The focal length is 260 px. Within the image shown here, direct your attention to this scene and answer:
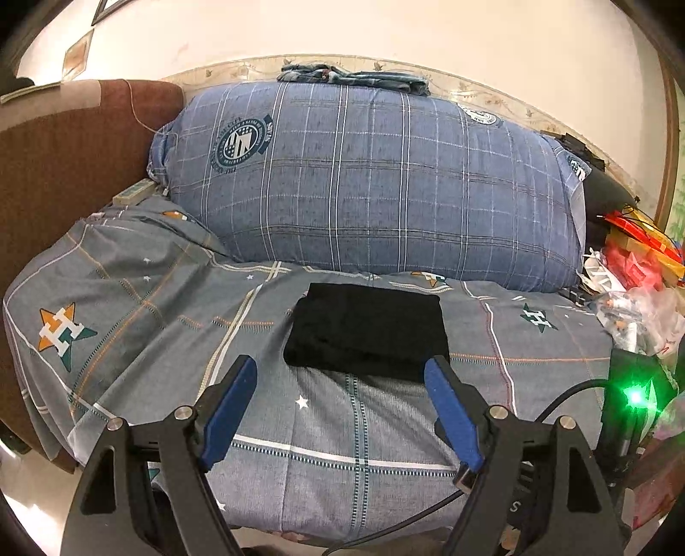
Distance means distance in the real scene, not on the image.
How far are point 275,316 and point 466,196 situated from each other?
0.510 meters

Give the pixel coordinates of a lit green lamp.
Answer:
[635, 394]

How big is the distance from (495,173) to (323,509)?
752 millimetres

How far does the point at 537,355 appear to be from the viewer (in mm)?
369

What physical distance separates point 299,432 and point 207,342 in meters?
0.198

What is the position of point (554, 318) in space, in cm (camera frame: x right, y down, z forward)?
(50.7, 7.6, 47.0)

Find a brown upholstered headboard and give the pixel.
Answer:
(64,172)

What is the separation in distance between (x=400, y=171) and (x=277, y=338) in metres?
0.448

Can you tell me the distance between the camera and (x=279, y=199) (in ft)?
1.848

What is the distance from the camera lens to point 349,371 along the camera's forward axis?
0.325 meters

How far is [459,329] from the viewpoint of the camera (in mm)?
423

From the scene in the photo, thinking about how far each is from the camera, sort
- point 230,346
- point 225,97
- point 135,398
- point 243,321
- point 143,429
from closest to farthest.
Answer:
point 143,429, point 135,398, point 230,346, point 243,321, point 225,97

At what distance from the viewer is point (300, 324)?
0.335 m

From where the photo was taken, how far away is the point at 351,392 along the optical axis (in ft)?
1.023

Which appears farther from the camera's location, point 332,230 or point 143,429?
point 332,230

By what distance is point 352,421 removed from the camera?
28.0cm

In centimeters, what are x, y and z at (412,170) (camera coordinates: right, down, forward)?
(16.4, -26.8, 55.2)

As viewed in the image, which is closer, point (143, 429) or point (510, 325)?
point (143, 429)

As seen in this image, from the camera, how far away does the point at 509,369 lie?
13.66 inches

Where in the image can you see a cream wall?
(343,30)
